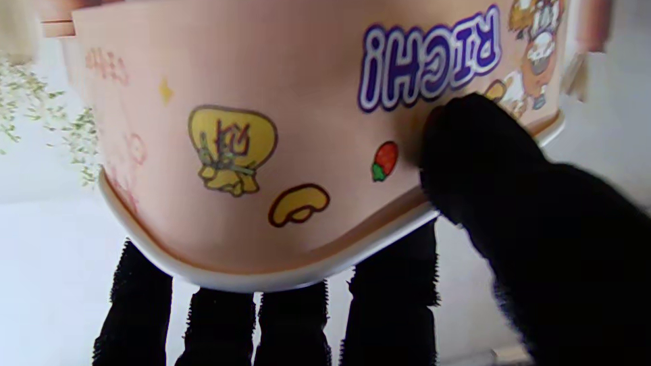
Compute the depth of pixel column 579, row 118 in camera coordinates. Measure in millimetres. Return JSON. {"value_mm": 705}
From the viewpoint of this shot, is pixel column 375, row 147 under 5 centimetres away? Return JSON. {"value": false}
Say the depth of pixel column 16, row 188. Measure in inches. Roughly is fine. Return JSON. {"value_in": 19}
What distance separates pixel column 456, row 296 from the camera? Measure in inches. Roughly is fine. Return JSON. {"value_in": 27}
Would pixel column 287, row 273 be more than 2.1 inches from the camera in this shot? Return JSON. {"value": true}
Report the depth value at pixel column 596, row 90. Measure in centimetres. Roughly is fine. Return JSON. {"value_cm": 71}
